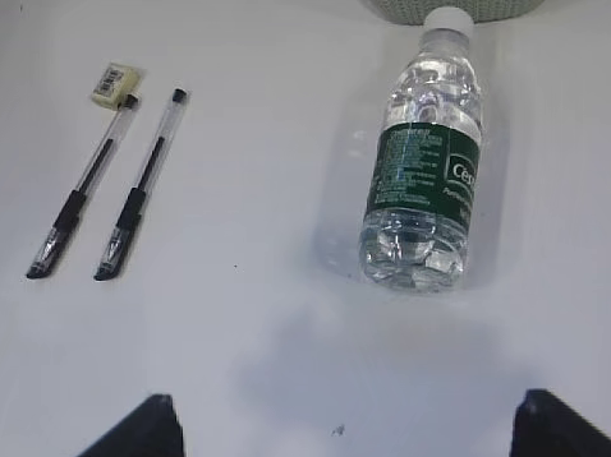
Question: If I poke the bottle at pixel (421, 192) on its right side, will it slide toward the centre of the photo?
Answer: yes

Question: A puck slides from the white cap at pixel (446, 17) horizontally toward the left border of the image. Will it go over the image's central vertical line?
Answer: yes

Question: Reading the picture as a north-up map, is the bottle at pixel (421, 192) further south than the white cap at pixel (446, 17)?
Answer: yes

